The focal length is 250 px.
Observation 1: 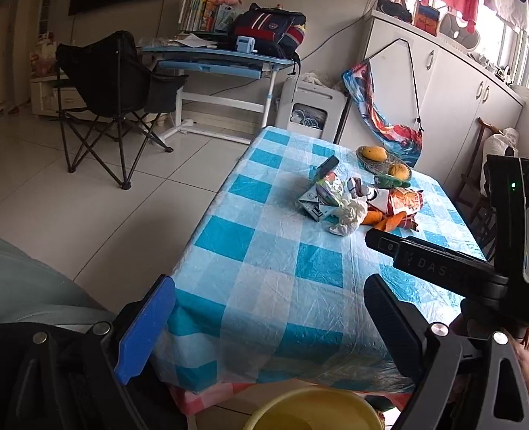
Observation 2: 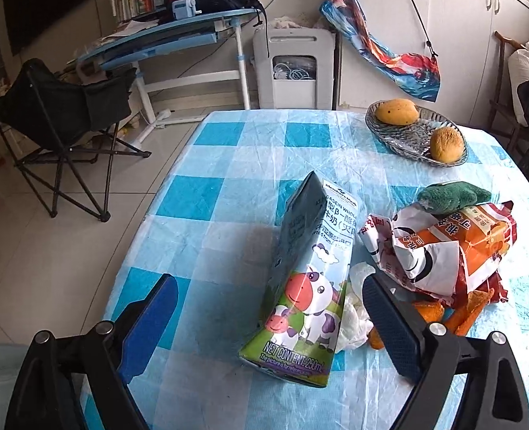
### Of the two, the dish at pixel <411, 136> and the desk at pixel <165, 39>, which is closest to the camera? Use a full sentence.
Weighing the dish at pixel <411, 136> against the desk at pixel <165, 39> for camera distance, the nearer is the dish.

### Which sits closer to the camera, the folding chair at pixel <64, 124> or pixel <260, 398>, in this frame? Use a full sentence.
Weighing the folding chair at pixel <64, 124> against pixel <260, 398> for camera distance, the nearer is pixel <260, 398>.

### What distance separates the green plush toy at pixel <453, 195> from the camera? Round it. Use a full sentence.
The distance between the camera and the green plush toy at pixel <453, 195> comes out to 0.14 metres.

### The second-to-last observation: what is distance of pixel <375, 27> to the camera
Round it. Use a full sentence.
Relative to the camera, pixel <375, 27> sits at a depth of 0.92 metres.

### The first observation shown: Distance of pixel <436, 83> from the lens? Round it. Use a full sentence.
Seen from the camera, pixel <436, 83> lies at a depth of 0.99 metres.

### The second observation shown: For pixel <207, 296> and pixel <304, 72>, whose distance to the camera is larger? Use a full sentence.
As for pixel <207, 296> and pixel <304, 72>, the farther away is pixel <304, 72>.

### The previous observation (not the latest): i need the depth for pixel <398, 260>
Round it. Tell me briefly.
Pixel <398, 260> has a depth from the camera of 0.15 metres.

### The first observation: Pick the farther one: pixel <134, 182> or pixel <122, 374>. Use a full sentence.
Between pixel <122, 374> and pixel <134, 182>, the one that lies farther from the camera is pixel <134, 182>.

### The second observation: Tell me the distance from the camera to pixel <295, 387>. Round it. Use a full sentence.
Relative to the camera, pixel <295, 387> sits at a depth of 0.12 metres.

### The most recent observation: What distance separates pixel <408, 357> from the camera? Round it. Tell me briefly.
In camera coordinates, pixel <408, 357> has a depth of 0.06 metres.

